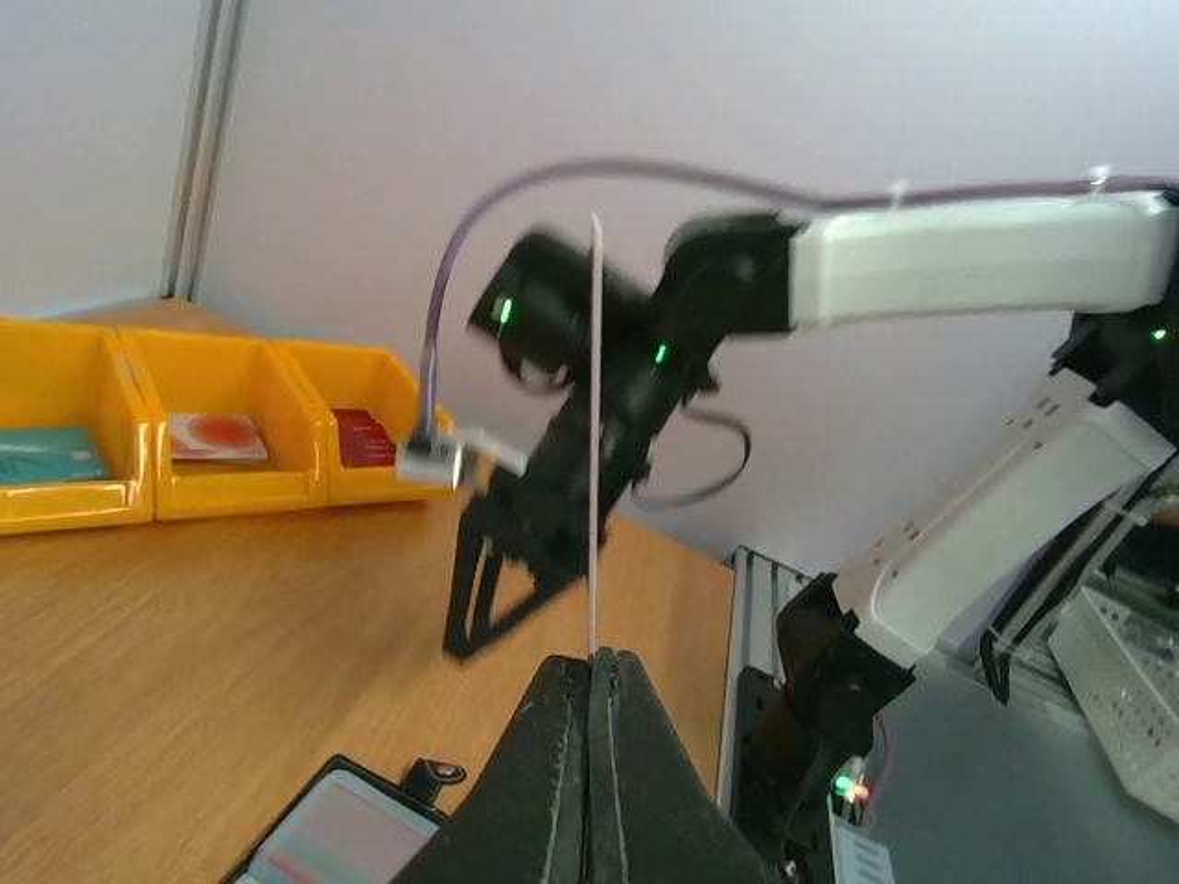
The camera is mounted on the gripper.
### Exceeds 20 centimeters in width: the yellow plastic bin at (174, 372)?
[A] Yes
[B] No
[B]

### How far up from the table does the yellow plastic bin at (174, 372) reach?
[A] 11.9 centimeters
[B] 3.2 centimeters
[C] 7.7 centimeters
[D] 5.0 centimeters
[C]

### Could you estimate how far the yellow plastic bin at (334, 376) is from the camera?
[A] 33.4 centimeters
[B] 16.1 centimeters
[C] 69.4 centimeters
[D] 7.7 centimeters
[C]

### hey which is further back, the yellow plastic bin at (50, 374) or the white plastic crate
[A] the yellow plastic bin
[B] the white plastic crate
[B]

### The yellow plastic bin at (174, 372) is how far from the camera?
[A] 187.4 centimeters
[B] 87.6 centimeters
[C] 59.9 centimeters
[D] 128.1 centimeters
[C]

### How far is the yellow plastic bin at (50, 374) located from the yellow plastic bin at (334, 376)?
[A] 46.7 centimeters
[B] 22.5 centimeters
[B]

